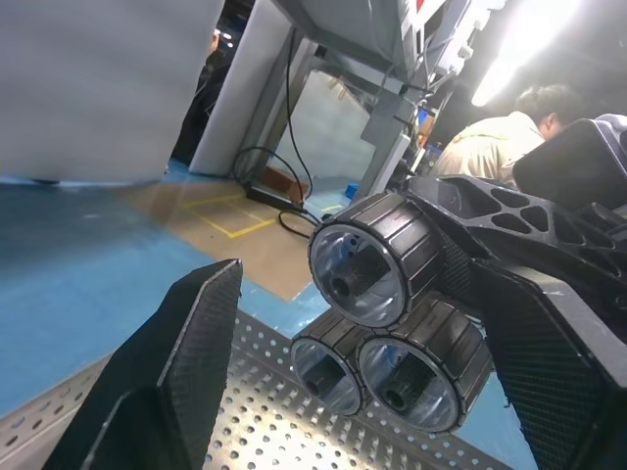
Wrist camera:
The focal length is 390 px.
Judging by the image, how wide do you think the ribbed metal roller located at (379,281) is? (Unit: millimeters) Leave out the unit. 37
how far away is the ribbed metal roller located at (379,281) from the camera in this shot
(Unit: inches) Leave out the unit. 4.2
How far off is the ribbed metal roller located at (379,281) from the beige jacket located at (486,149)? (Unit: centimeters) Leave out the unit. 138.7
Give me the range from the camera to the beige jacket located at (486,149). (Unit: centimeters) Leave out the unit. 132.5
